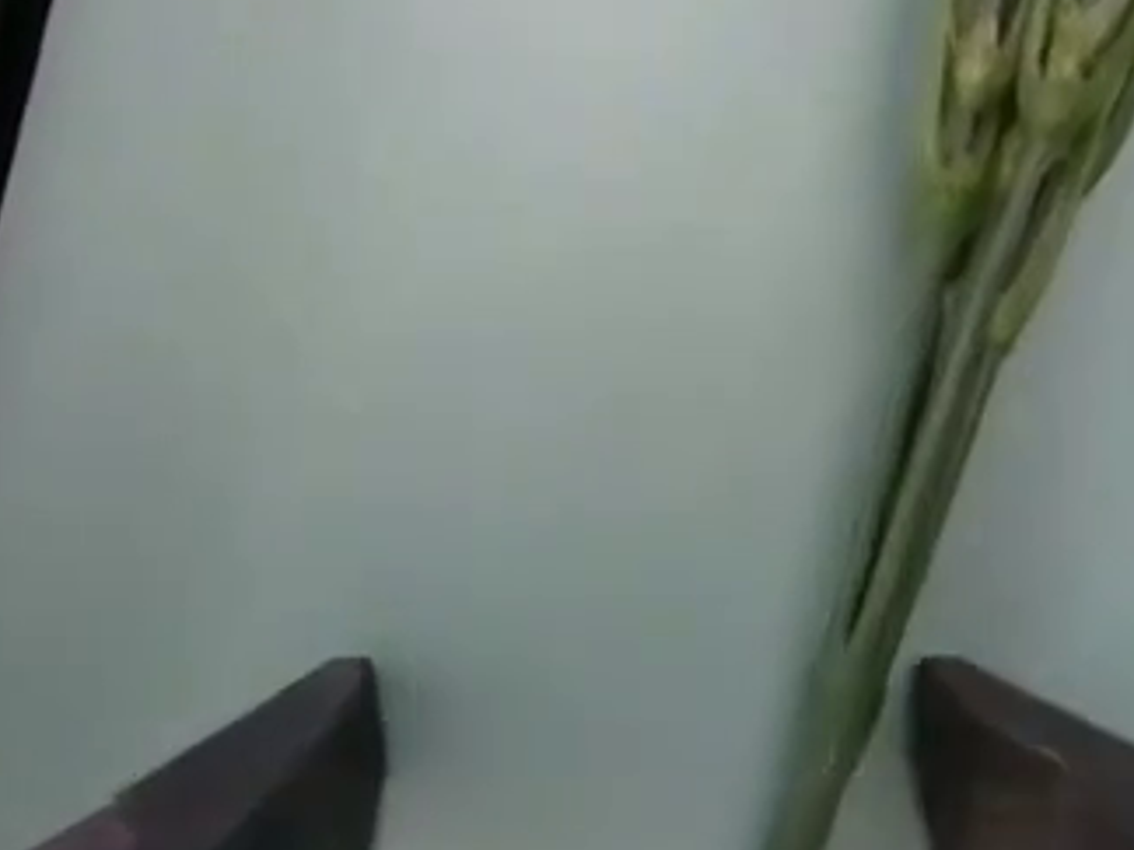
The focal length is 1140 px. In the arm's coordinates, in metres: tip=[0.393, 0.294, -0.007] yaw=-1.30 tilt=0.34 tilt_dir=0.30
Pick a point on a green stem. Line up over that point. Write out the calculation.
Green stem: at (897, 547)
Going straight down, the gripper lands at: (645, 719)
Offset right in the picture ≈ 0.021 m
Offset up in the picture ≈ 0.017 m
Picture right, in the arm's axes = (cos(yaw), sin(yaw)) = (cos(-1.30), sin(-1.30)) = (0.267, -0.964)
Picture up, in the arm's axes = (-sin(yaw), cos(yaw)) = (0.964, 0.267)
Move = offset right × picture right + offset up × picture up = 0.021 × (0.267, -0.964) + 0.017 × (0.964, 0.267) = (0.022, -0.016) m
Goal = tip + move = (0.393, 0.294) + (0.022, -0.016) = (0.415, 0.278) m
Length of the move = √(0.022² + (-0.016)²) = 0.027 m
Already lined up (within 0.02 m)? 0.027 ≥ 0.02, so no
